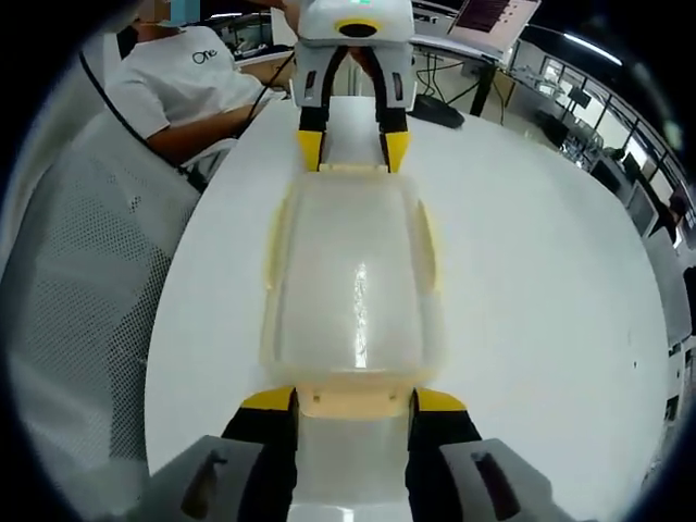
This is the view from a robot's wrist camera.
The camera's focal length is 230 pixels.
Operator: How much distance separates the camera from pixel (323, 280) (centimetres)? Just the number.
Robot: 15.4
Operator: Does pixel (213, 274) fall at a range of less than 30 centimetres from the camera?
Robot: yes
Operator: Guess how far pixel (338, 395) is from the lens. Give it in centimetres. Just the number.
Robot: 11.8
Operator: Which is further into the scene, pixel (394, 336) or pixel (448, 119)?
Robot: pixel (448, 119)
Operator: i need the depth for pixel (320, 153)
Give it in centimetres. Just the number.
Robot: 18.4
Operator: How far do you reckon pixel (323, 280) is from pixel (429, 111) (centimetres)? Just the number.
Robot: 31.1
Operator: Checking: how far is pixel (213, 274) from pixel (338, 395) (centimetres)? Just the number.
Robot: 12.6
